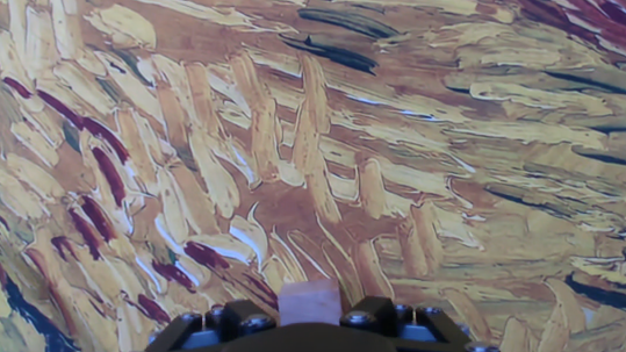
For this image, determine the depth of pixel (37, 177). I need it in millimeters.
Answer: 284
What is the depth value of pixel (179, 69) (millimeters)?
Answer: 282
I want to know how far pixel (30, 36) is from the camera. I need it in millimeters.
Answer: 283
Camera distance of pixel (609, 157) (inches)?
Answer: 11.0
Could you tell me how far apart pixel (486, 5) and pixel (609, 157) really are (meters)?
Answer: 0.104
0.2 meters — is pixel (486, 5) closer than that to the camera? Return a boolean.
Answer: False
